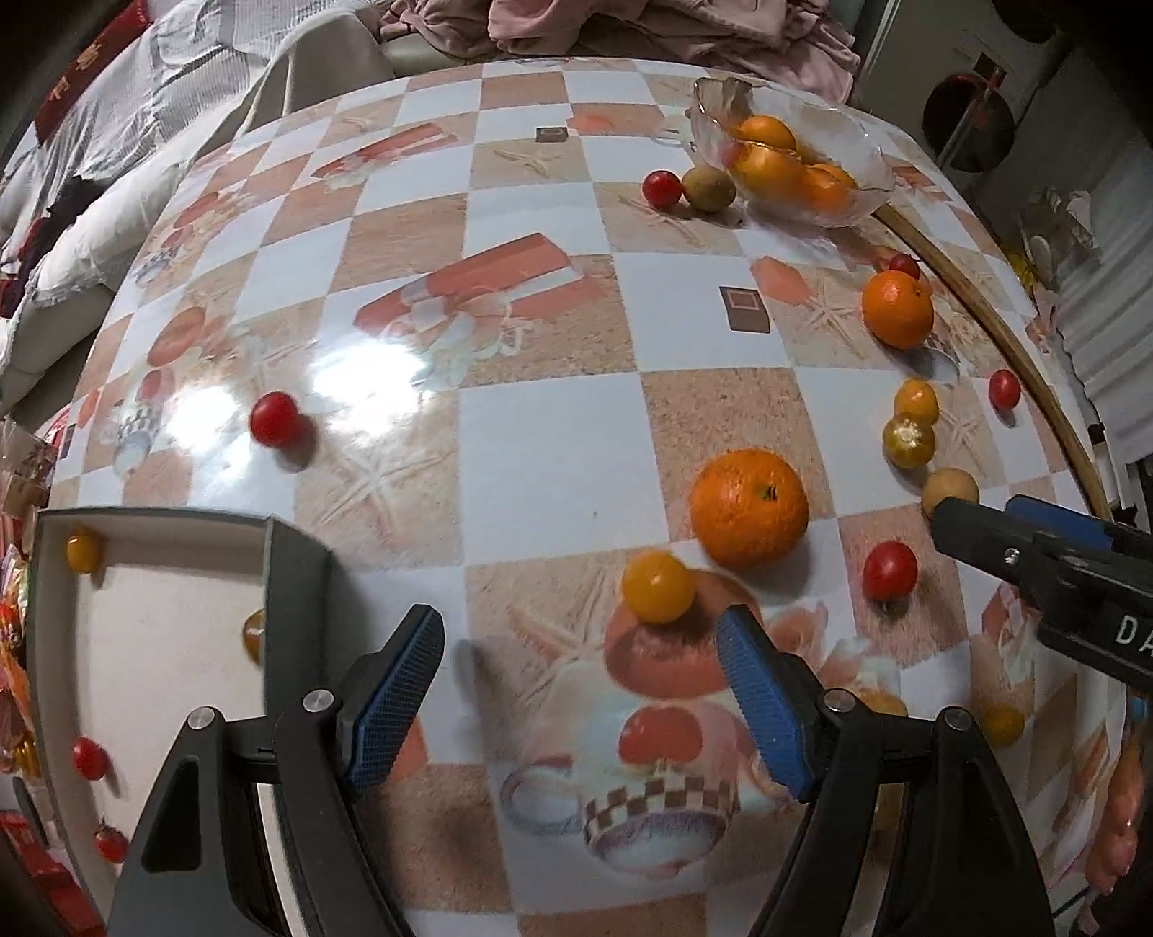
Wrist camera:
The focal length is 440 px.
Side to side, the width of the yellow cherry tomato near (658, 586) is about 23 millimeters.
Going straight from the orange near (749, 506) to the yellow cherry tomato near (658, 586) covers 33 millimeters.
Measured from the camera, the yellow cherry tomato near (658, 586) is 118 millimeters away.
